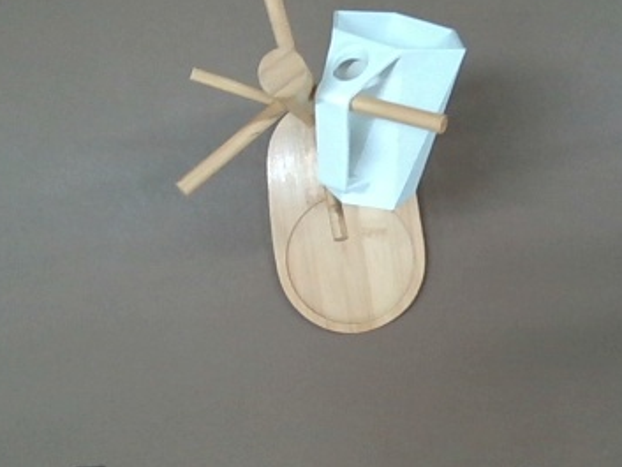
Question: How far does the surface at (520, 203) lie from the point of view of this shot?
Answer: 0.618 m

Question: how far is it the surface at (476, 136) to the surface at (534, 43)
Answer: 0.098 m

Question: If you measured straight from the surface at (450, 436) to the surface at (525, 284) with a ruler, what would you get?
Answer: 0.161 m

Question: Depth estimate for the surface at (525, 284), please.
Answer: 0.621 m

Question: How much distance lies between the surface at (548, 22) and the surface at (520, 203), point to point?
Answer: 0.165 m

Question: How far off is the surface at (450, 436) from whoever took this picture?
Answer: 0.638 m

